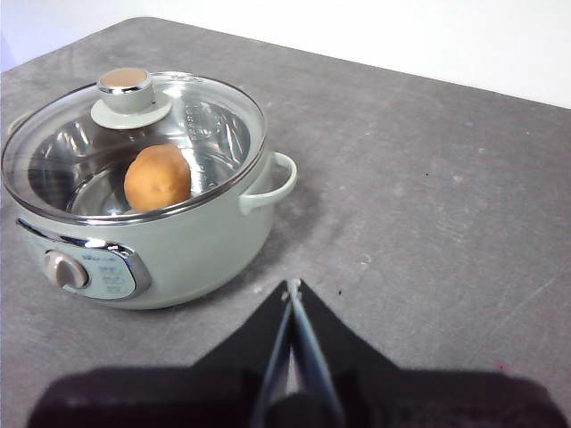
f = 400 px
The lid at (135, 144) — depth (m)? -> 0.436
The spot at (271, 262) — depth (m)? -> 0.448
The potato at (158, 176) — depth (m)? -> 0.389
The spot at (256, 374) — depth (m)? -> 0.070
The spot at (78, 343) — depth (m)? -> 0.377
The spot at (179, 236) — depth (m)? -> 0.325
